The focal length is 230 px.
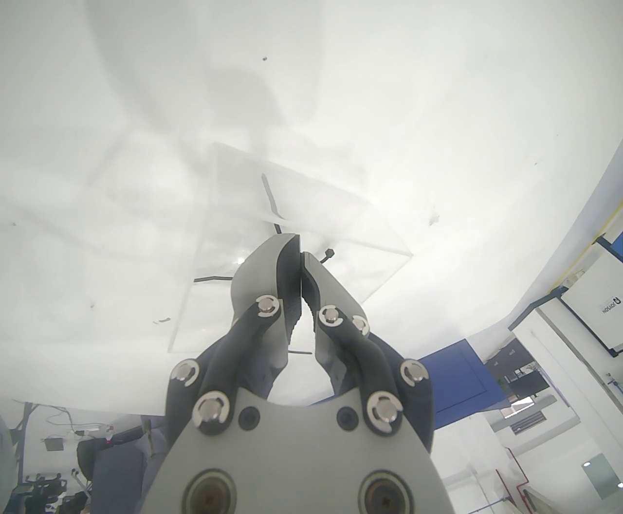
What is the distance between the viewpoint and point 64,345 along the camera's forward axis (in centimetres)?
15.4

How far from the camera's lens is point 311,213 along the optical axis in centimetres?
13.3

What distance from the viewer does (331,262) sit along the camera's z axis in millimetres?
171

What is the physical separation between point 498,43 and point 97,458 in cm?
365.6

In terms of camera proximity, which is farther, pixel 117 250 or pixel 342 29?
pixel 117 250

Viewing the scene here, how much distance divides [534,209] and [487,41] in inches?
6.92

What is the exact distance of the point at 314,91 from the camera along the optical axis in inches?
3.49

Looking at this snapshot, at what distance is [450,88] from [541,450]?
8171 mm

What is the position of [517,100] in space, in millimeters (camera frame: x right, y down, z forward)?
(115, -84, 114)

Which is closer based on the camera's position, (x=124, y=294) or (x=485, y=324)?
(x=124, y=294)

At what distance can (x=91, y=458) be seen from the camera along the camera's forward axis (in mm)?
2211

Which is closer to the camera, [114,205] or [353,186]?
[114,205]

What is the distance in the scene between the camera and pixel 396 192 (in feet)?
0.46

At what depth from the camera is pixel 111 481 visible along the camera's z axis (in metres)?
1.91

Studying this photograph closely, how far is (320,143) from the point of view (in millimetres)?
105

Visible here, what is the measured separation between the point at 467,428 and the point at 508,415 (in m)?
1.10

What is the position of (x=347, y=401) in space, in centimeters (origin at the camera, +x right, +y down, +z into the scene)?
(1.2, 4.0, 6.3)
